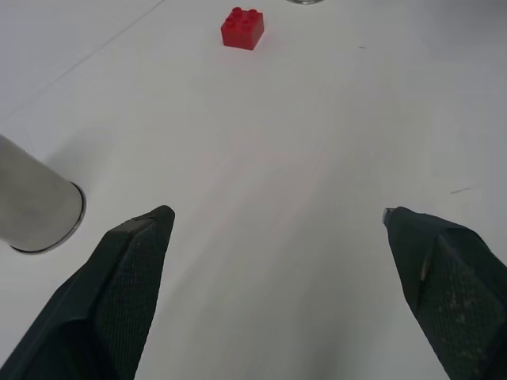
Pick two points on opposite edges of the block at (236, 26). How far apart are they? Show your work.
True span ≈ 3.9 cm
Endpoints: (221, 24), (263, 31)
Apparent span = √((263 - 221)² + (31 - 24)²) = 43 px
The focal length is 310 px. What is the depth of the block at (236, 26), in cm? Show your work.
Depth = focal length · true span / apparent span = 310 · 3.9 / 43 = 28.1 cm
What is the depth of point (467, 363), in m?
0.063
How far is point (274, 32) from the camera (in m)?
0.296
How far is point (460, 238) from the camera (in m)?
0.070
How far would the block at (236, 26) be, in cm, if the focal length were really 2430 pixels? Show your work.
Depth = focal length · true span / apparent span = 2430 · 3.9 / 43 = 220.4 cm
